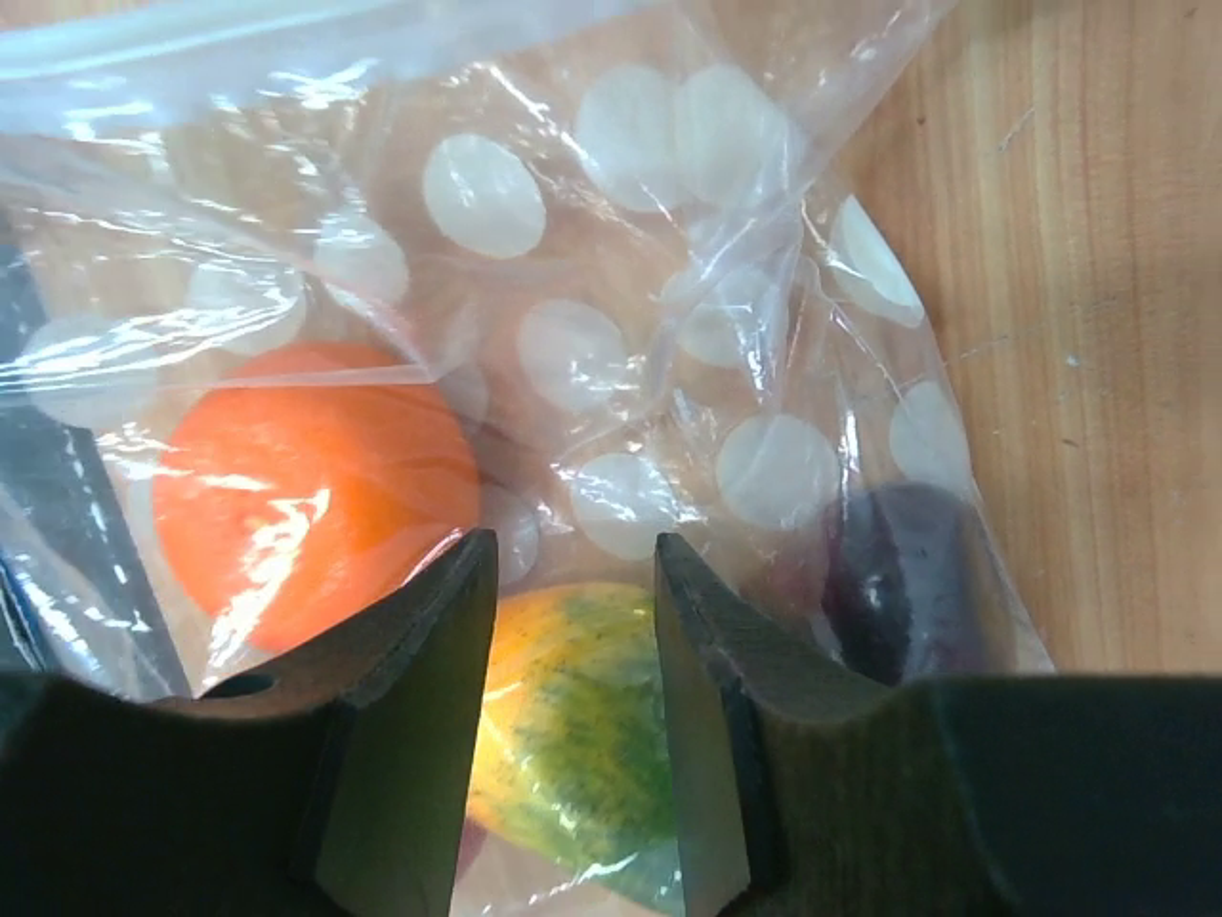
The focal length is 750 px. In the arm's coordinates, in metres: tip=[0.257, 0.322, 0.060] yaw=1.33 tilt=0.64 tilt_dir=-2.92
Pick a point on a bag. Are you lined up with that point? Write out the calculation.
Bag: pixel (371, 277)
Going straight down, the gripper lands at: (638, 477)
Error right in the picture ≈ -0.076 m
Error up in the picture ≈ 0.048 m
Picture right, in the arm's axes = (cos(yaw), sin(yaw)) = (cos(1.33), sin(1.33)) = (0.238, 0.971)
Picture up, in the arm's axes = (-sin(yaw), cos(yaw)) = (-0.971, 0.238)
Move = error right * picture right + error up * picture up = -0.076 * (0.238, 0.971) + 0.048 * (-0.971, 0.238) = (-0.065, -0.062) m
New position = tip + move = (0.257, 0.322) + (-0.065, -0.062) = (0.192, 0.260) m
Distance to move = sqrt((-0.065)^2 + (-0.062)^2) = 0.090 m
Lined up (within 0.02 m)? 0.090 >= 0.02, so no
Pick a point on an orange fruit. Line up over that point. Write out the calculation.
Orange fruit: pixel (302, 497)
Going straight down, the gripper lands at: (638, 477)
Error right in the picture ≈ -0.056 m
Error up in the picture ≈ 0.008 m, ignoring height (the point only appears below the landing spot because of the viewpoint)
Picture right, in the arm's axes = (cos(yaw), sin(yaw)) = (cos(1.33), sin(1.33)) = (0.238, 0.971)
Picture up, in the arm's axes = (-sin(yaw), cos(yaw)) = (-0.971, 0.238)
Move = error right * picture right + error up * picture up = -0.056 * (0.238, 0.971) + 0.008 * (-0.971, 0.238) = (-0.021, -0.052) m
New position = tip + move = (0.257, 0.322) + (-0.021, -0.052) = (0.236, 0.270) m
Distance to move = sqrt((-0.021)^2 + (-0.052)^2) = 0.056 m
Lined up before the move (within 0.02 m)? 0.056 >= 0.02, so no
